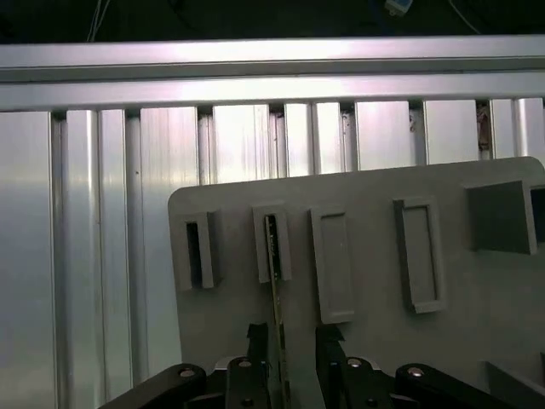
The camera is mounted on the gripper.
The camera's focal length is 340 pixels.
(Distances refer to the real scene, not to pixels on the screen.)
Input: need distance the spot at (498,177) to the spot at (450,32)
Output: 112.7cm
Input: need distance the spot at (94,151) to the spot at (255,170)
Output: 9.0cm
Input: need distance the spot at (177,356) to the spot at (338,142)
Output: 14.7cm
Input: What's the camera's distance to the spot at (177,356)?
Output: 18.1cm
Input: Give me the depth of the spot at (255,170).
Output: 18.7cm
Input: Camera-to-spot at (498,177) range?
Output: 18.5cm
Input: Does the spot at (477,240) appear closer to the camera than the spot at (450,32) in this picture? Write 1 for yes and 0 for no.
Output: 1
Input: How far back from the lens is the spot at (94,151)?
Output: 18.5cm
